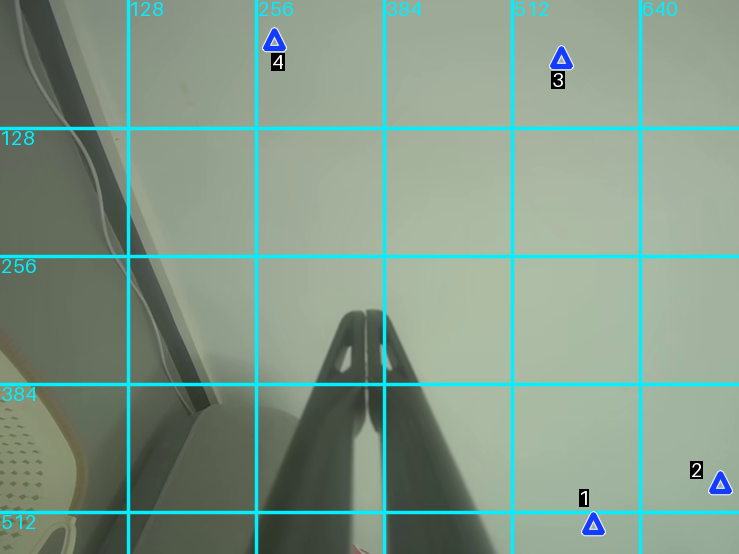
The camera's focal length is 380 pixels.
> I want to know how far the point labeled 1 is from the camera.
41.9 in.
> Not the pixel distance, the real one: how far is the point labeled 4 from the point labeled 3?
16.1 in.
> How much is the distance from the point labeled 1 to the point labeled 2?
14.0 in.
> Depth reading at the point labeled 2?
36.1 in.
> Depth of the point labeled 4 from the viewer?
21.5 in.
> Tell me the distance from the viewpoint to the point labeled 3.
20.8 in.
